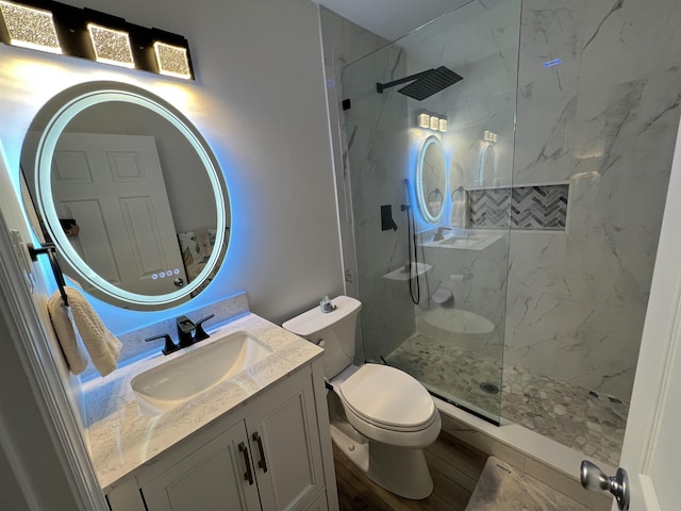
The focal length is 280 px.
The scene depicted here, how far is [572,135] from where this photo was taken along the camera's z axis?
1.73 m

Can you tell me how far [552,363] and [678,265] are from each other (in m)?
2.05

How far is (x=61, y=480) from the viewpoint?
351 mm

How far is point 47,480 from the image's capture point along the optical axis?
34 cm

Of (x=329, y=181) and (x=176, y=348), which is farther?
(x=329, y=181)

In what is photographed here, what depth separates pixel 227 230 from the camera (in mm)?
1339

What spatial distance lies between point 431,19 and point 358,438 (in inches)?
106

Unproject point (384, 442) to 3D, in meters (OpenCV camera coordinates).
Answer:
(0.20, 0.84, 1.28)

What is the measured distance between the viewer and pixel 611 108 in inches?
62.9

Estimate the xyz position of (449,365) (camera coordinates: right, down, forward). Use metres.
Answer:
(0.82, 0.83, 2.14)

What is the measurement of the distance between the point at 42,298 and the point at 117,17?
101 cm

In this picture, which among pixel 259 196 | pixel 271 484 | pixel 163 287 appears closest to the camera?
pixel 271 484

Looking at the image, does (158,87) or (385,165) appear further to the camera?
(385,165)

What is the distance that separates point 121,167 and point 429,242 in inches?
79.9

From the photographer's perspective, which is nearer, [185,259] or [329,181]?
[185,259]

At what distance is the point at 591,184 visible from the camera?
1.72 meters

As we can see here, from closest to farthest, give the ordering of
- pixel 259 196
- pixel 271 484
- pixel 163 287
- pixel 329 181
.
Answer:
pixel 271 484, pixel 163 287, pixel 259 196, pixel 329 181

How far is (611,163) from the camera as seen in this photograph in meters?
1.64

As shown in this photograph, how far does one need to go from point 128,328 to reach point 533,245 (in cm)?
236

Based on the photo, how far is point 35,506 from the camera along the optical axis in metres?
0.33

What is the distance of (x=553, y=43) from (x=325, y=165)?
154 cm

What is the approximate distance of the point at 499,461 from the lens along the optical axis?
5.09 ft

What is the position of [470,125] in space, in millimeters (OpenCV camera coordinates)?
(934, -934, 2041)
